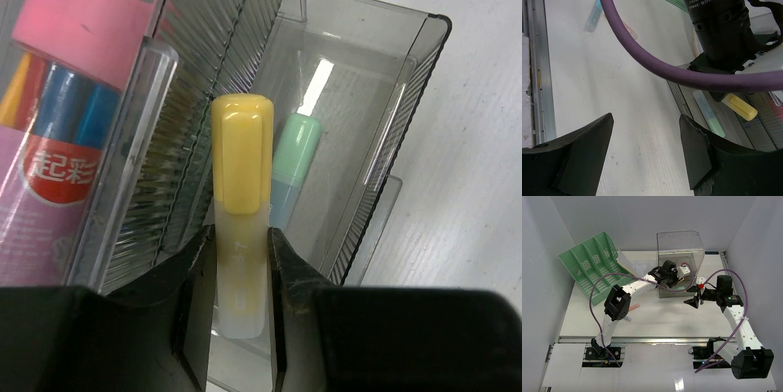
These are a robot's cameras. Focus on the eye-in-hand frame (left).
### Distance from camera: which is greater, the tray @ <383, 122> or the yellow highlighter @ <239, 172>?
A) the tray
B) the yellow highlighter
A

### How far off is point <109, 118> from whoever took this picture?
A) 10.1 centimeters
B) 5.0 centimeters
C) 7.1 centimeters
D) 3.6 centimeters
A

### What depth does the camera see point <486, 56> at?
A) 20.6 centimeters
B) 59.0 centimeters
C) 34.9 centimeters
A

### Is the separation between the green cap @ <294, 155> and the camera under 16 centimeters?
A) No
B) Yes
A

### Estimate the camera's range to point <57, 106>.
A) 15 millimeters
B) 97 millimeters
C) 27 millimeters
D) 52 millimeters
B

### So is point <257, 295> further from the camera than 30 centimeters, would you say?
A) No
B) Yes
A

